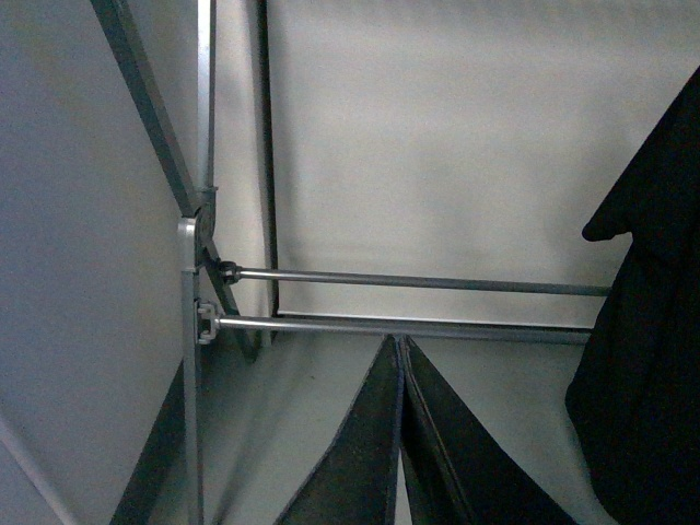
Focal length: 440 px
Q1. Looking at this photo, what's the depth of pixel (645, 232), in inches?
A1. 27.1 inches

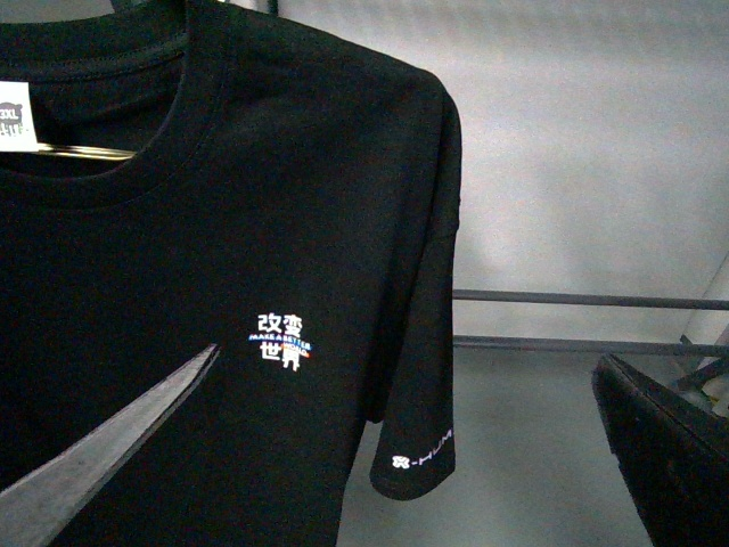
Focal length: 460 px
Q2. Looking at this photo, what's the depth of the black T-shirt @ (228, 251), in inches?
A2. 11.5 inches

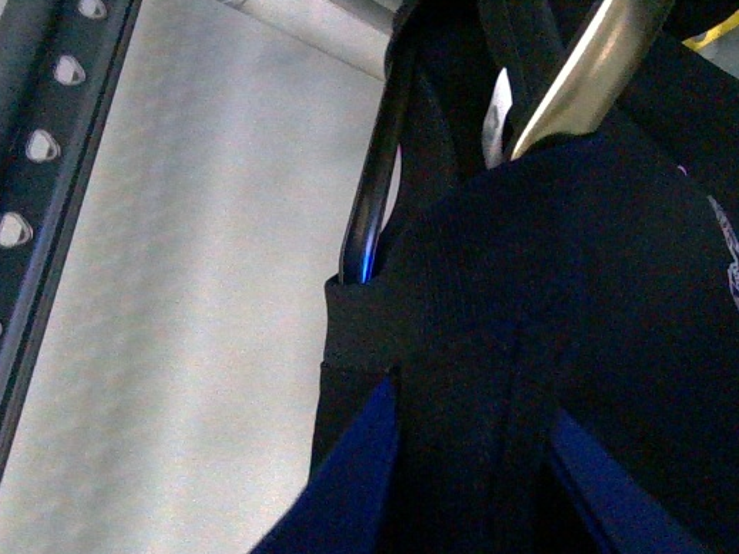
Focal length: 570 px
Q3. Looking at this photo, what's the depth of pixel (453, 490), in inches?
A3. 2.8 inches

